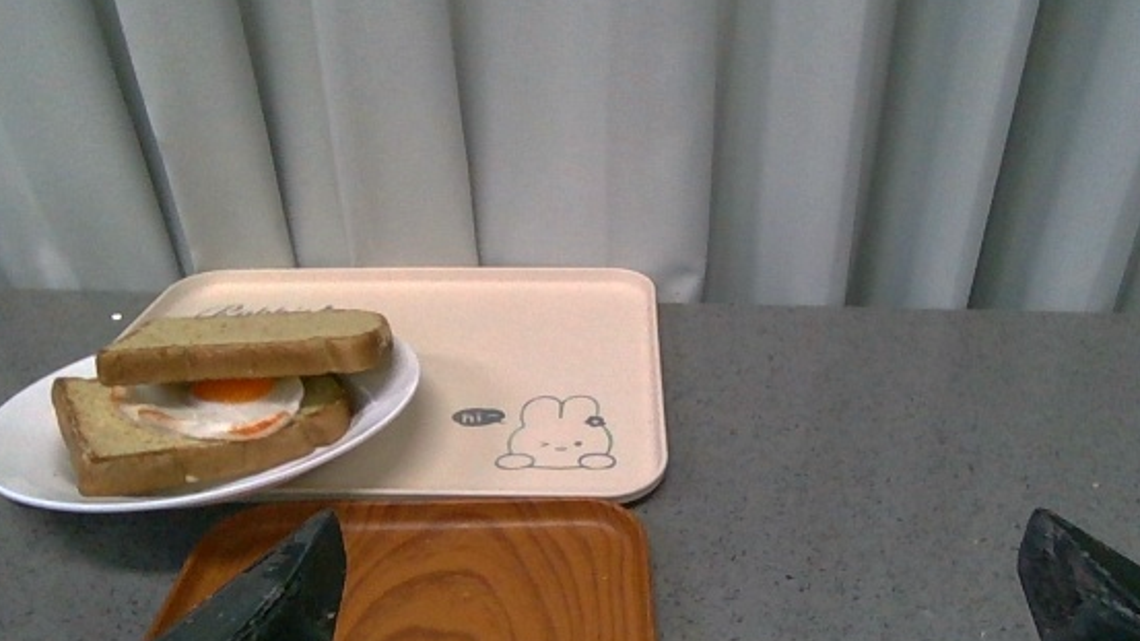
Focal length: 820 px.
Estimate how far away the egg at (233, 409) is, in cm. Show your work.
True span ≈ 8.8 cm
Edge pixels: (127, 414), (298, 407)
Apparent span = √((298 - 127)² + (414 - 407)²) = 171 px
Distance from the camera = focal length × true span / apparent span = 820 × 8.8 / 171 = 42.2 cm
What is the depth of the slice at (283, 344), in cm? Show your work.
True span ≈ 14.8 cm
Edge pixels: (97, 354), (389, 339)
Apparent span = √((389 - 97)² + (354 - 339)²) = 292 px
Distance from the camera = focal length × true span / apparent span = 820 × 14.8 / 292 = 41.6 cm
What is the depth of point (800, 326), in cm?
60.7
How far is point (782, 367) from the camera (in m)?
0.559
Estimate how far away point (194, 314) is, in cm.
61.8
